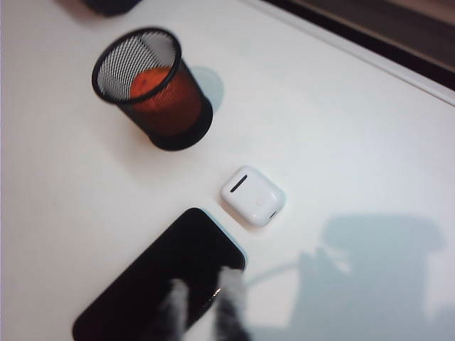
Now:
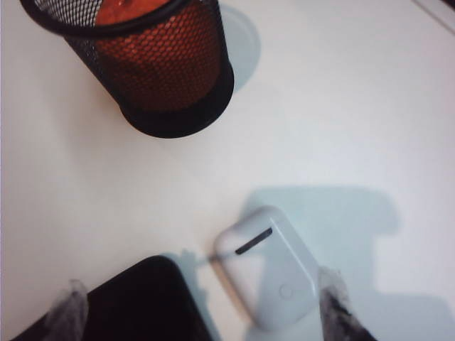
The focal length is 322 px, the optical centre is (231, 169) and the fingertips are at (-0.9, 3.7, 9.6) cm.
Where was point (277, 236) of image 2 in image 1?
[250, 178]
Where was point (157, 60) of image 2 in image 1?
[166, 106]
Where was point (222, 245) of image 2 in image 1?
[223, 191]
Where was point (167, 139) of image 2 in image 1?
[180, 150]
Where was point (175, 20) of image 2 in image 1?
[170, 85]
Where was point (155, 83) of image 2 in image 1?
[167, 119]
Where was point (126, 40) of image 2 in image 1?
[149, 100]
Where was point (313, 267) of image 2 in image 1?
[271, 186]
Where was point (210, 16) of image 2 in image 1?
[188, 79]
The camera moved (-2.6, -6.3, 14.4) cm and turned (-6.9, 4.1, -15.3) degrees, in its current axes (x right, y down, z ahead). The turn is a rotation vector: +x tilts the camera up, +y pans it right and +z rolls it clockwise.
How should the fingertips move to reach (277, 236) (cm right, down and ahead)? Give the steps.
In image 1: (250, 178)
Lens distortion: small
Corrected for the turn = (250, 178) rotated by (6.9, -4.1, 15.3) degrees = (229, 141)
Disparity in y = 141 − 236 = -95 px
Pixels from centre = 141 − 169 = -28 px
Depth = (focal length × move down − pixels from centre × move ahead) ÷ disparity = (322 × (-6.3) − (-28) × 14.4) ÷ (-95) = (-2028.6 − (-403.2)) ÷ (-95) = -1625.4 ÷ (-95) = 17.1 cm
Right of the camera = (x − centre x) × depth ÷ focal length = (277 − 231) × 17.1 ÷ 322 = 2.4 cm
Down from the camera = (y − centre y) × depth ÷ focal length = (236 − 169) × 17.1 ÷ 322 = 3.6 cm
From the fingertips = (right, down, depth) − fingertips = (2.4, 3.6, 17.1) − (-0.9, 3.7, 9.6) = (3.3, -0.1, 7.5) cm
Would closing now pinch that exact spot? no
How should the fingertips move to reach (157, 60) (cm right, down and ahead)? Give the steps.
In image 1: (166, 106)
Lens distortion: small
Corrected for the turn = (166, 106) rotated by (6.9, -4.1, 15.3) degrees = (165, 45)
Disparity in y = 45 − 60 = -15 px
Pixels from centre = 45 − 169 = -124 px
Depth = (focal length × move down − pixels from centre × move ahead) ÷ disparity = (322 × (-6.3) − (-124) × 14.4) ÷ (-15) = (-2028.6 − (-1785.6)) ÷ (-15) = -243 ÷ (-15) = 16.2 cm
Right of the camera = (x − centre x) × depth ÷ focal length = (157 − 231) × 16.2 ÷ 322 = -3.7 cm
Down from the camera = (y − centre y) × depth ÷ focal length = (60 − 169) × 16.2 ÷ 322 = -5.5 cm
From the fingertips = (right, down, depth) − fingertips = (-3.7, -5.5, 16.2) − (-0.9, 3.7, 9.6) = (-2.8, -9.2, 6.6) cm
Would closing now pinch that exact spot? no
